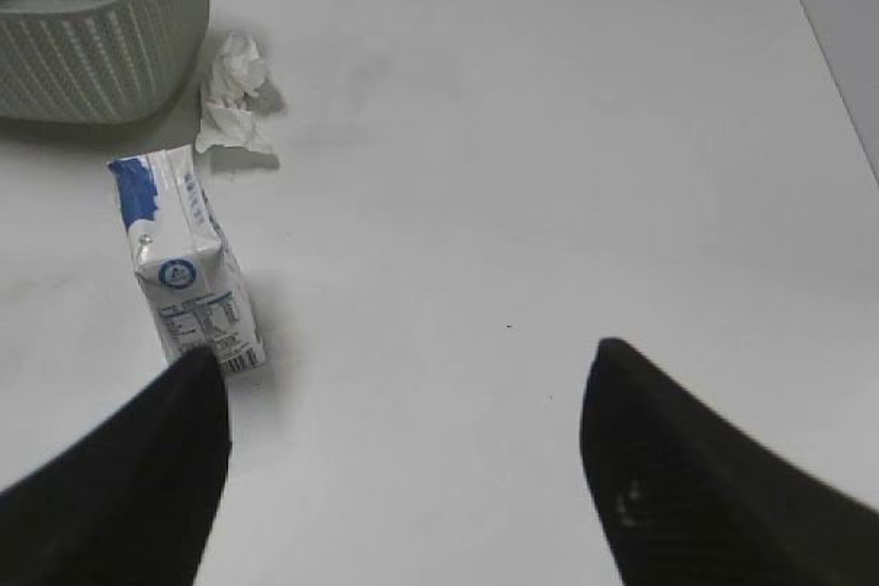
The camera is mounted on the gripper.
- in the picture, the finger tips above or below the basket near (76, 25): below
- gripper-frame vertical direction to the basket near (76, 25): up
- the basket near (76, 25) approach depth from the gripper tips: 28.1 centimeters
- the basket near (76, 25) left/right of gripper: left
